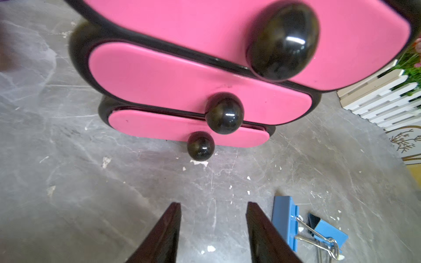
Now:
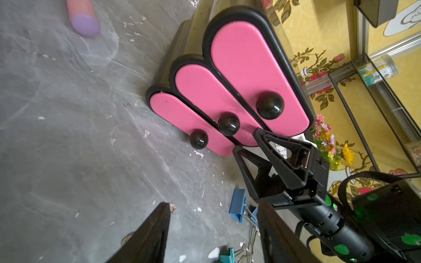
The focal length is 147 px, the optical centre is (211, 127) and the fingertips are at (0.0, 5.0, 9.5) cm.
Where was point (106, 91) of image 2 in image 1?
[39, 127]
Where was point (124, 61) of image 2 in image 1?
[66, 79]
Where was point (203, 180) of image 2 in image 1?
[213, 200]
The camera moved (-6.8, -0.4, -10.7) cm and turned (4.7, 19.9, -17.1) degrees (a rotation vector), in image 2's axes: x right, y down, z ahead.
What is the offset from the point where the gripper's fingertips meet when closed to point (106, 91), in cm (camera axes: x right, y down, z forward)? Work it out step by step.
In image 1: (39, 127)
Lens distortion: small
With the camera's turn undone = (39, 127) rotated by (-4.7, -19.9, 17.1) degrees = (-156, 42)
Disparity in x = -156 - 106 = -262 px
Pixels from centre = -156 - 211 = -367 px
Depth = (focal length · move right - pixels from centre · move ahead) / disparity = (147 · (-6.8) - (-367) · (-10.7)) / (-262) = (-999.6 - 3926.9) / (-262) = -4926.5 / (-262) = 18.8 cm
Right of the camera ≈ -13.4 cm
Down from the camera ≈ -4.3 cm
From the fingertips = (right, down, depth) - fingertips = (-13.4, -4.3, 18.8) - (0.0, 5.0, 9.5) = (-13.4, -9.3, 9.3) cm
Is that point where the fingertips would close? no
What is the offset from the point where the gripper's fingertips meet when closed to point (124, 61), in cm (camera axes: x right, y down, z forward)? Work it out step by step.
In image 1: (66, 79)
Lens distortion: small
With the camera's turn undone = (66, 79) rotated by (-4.7, -19.9, 17.1) degrees = (-43, -2)
Disparity in x = -43 - 124 = -167 px
Pixels from centre = -43 - 211 = -254 px
Depth = (focal length · move right - pixels from centre · move ahead) / disparity = (147 · (-6.8) - (-254) · (-10.7)) / (-167) = (-999.6 - 2717.8) / (-167) = -3717.4 / (-167) = 22.3 cm
Right of the camera ≈ -13.2 cm
Down from the camera ≈ -9.4 cm
From the fingertips = (right, down, depth) - fingertips = (-13.2, -9.4, 22.3) - (0.0, 5.0, 9.5) = (-13.2, -14.4, 12.8) cm
Is that point where the fingertips would close? no
